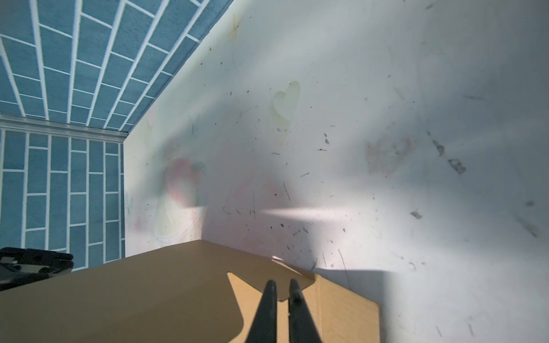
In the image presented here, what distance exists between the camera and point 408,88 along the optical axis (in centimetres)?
12.4

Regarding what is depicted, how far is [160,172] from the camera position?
0.425 metres

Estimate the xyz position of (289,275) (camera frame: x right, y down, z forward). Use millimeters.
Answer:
(10, 77, 163)

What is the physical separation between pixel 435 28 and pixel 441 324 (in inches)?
6.37

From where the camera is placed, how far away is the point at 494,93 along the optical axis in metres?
0.099

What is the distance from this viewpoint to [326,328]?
148 mm

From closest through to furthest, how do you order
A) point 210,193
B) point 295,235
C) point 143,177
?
point 295,235
point 210,193
point 143,177

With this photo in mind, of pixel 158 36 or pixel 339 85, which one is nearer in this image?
pixel 339 85

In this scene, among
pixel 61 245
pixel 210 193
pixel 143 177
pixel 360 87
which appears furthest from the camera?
pixel 61 245

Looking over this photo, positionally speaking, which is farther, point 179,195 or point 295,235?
point 179,195

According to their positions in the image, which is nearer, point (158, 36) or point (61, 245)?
point (158, 36)

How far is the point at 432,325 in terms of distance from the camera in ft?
0.368

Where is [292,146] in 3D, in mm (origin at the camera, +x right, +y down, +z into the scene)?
(15, -27, 183)

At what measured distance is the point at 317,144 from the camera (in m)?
0.166

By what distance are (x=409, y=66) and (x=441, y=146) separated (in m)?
0.052

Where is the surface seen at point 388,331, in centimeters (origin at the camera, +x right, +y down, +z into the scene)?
(7.3, 9.4, 12.7)

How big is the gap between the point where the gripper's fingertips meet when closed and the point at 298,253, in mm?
84

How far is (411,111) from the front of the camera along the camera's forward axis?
12.2 cm

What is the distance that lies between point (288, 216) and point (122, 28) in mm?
393

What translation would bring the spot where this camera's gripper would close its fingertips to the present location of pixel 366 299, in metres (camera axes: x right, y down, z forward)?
(0.062, 0.029, 0.041)

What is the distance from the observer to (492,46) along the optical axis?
0.100 metres

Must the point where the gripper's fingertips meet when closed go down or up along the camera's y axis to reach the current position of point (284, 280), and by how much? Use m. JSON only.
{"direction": "down", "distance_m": 0.025}

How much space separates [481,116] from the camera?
0.102 metres

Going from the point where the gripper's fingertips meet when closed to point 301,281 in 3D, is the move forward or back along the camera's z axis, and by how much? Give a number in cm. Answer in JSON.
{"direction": "forward", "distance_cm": 6.2}

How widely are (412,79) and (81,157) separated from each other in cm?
89.4

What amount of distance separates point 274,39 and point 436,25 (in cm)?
14.1
